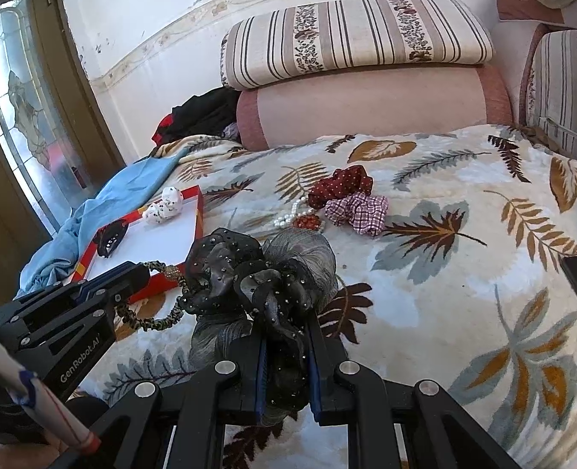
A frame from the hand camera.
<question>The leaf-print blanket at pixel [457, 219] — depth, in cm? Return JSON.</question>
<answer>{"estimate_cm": 28.1}</answer>
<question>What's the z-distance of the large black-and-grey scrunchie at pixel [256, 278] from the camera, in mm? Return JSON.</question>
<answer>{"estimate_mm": 110}</answer>
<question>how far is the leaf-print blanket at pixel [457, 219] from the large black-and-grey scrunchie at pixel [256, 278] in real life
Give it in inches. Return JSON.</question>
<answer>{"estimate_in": 11.3}</answer>
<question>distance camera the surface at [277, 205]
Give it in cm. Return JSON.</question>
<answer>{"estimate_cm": 41.1}</answer>
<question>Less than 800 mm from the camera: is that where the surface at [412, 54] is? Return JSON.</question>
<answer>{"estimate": true}</answer>
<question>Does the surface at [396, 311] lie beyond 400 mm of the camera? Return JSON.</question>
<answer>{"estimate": false}</answer>
